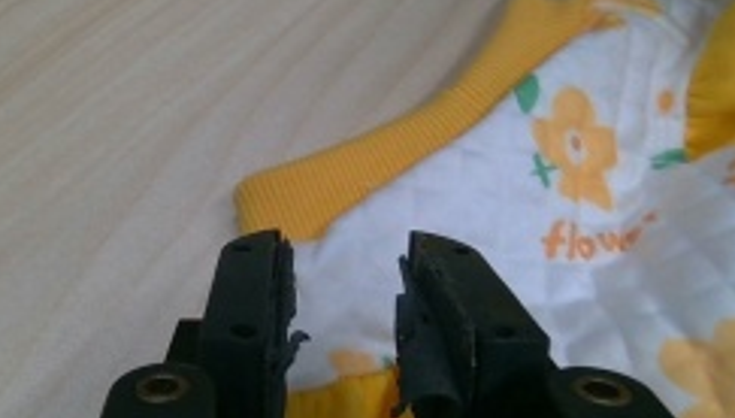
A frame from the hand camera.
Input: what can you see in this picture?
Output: there's a white quilted garment with yellow trim and a flower print, a pale wood-grain surface, and two black gripper fingers.
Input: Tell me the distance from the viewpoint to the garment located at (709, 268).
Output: 135 mm
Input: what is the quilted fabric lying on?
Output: a pale wood-grain surface
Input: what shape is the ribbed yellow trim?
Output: it's a long, narrow band that curves along the edge.
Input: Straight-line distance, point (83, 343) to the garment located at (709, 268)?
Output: 133 mm
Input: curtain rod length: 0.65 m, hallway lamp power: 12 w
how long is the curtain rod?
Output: 0.65 m
